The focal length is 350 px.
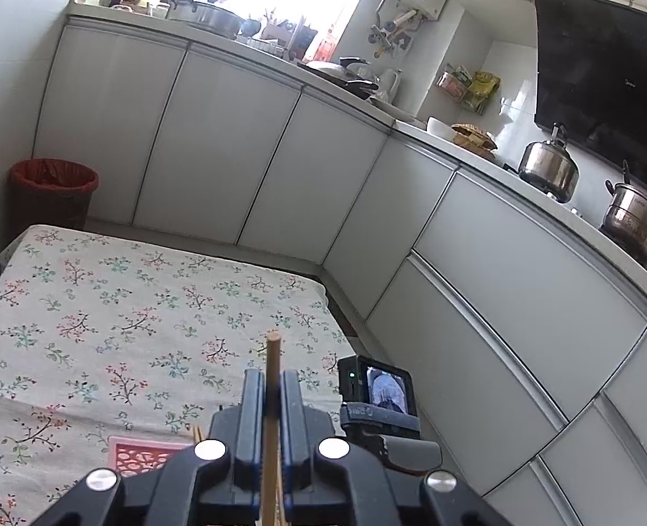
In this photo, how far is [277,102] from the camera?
1.059m

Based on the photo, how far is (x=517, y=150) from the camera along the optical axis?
1387 mm

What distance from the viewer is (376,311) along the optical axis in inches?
47.79

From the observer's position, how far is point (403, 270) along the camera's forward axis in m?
1.137

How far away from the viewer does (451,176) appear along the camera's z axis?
1035mm

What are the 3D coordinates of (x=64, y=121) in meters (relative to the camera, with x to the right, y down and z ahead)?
(-0.747, -0.452, 0.773)

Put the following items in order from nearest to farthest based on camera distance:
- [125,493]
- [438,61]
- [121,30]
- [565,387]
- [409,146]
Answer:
[125,493]
[565,387]
[121,30]
[409,146]
[438,61]

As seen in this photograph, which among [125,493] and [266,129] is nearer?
[125,493]

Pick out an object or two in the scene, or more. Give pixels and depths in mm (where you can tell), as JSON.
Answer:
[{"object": "pink basket", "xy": [141, 456], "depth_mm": 274}, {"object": "red bin", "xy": [54, 191], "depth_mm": 633}, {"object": "wooden chopstick", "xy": [272, 356]}, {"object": "floral tablecloth", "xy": [104, 311], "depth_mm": 405}]

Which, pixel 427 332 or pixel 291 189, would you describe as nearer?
pixel 427 332

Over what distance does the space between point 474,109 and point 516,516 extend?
5.510 ft

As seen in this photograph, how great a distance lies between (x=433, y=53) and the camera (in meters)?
1.503

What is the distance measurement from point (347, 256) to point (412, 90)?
95.9 centimetres

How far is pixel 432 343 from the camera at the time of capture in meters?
0.989

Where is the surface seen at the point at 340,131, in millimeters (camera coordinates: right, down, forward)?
(71, -475, 1209)

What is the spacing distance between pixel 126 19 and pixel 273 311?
91.0cm

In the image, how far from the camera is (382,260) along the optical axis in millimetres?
1228

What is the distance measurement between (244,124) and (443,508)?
1.147m
